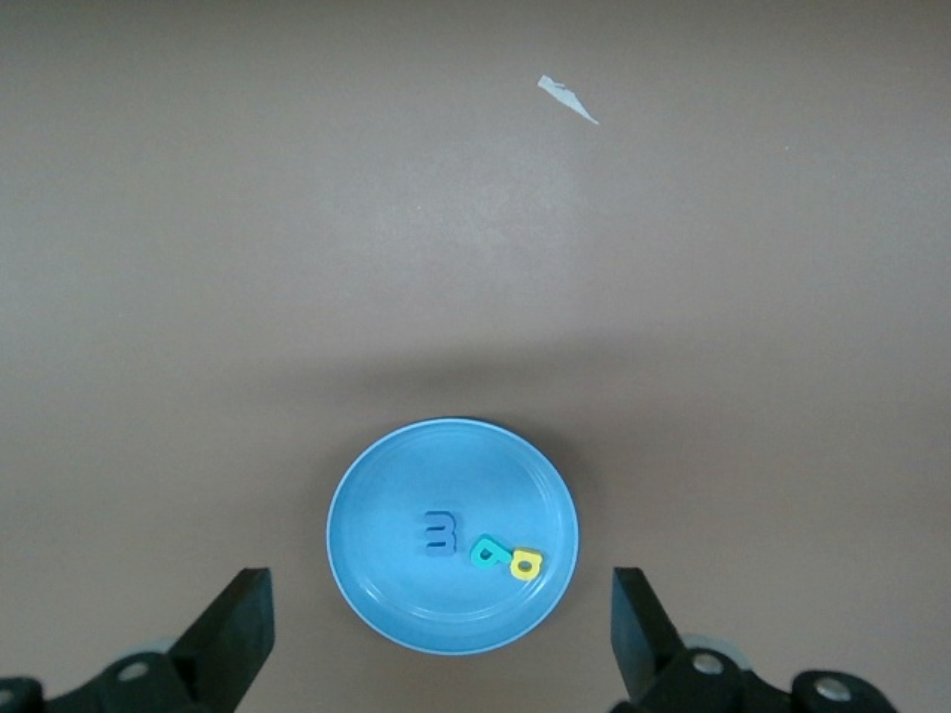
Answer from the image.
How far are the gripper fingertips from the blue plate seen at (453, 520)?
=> Approx. 0.307 m
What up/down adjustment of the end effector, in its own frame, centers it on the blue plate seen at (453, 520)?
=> Down 0.091 m
